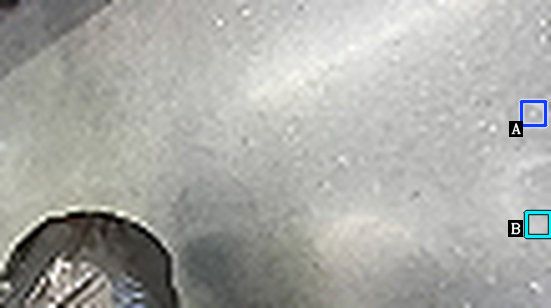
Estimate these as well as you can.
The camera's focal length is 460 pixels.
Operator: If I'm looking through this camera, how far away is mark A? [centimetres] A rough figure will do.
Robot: 61 cm
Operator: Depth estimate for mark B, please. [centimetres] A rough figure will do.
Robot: 60 cm
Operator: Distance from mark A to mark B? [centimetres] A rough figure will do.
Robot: 15 cm
